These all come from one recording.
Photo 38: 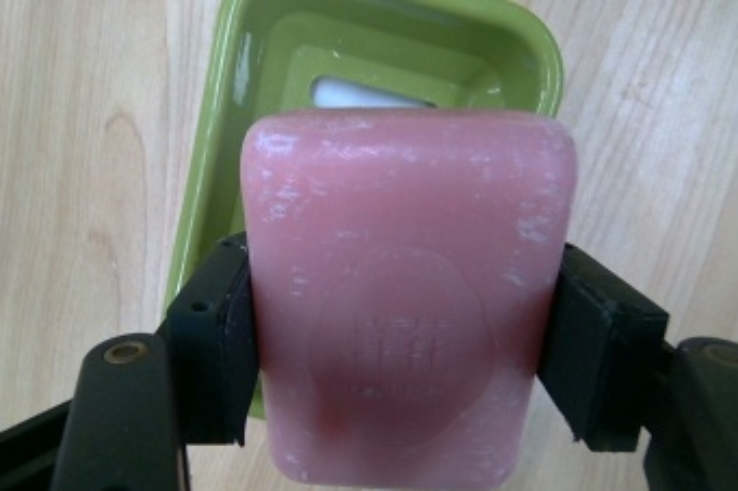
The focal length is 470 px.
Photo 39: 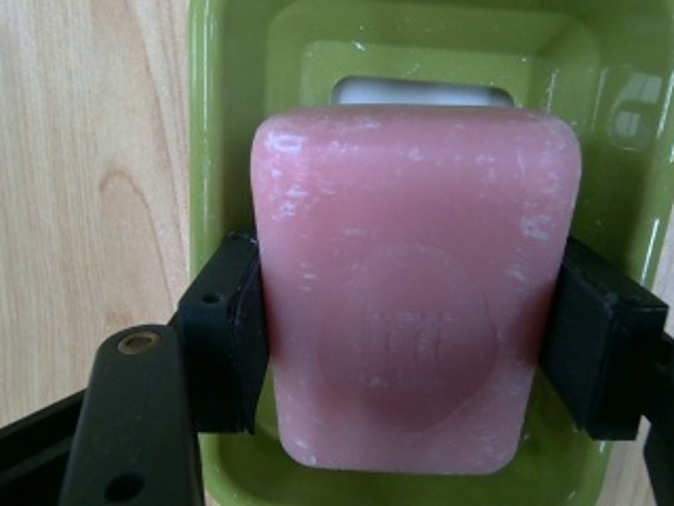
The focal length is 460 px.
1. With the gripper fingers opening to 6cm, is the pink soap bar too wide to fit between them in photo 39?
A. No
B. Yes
A. No
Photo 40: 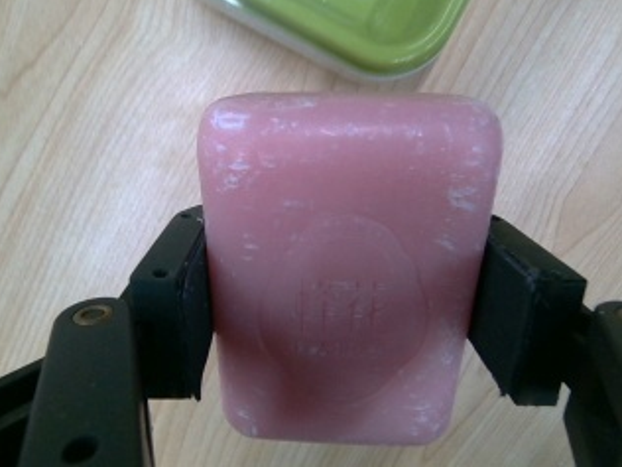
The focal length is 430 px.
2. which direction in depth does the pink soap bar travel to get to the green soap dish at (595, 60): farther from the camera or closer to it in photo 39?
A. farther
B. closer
A. farther
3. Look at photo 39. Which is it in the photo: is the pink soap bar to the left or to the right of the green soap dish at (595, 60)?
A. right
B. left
B. left
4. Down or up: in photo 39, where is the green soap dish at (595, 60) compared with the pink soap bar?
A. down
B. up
B. up
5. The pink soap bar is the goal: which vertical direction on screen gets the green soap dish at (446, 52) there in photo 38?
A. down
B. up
A. down
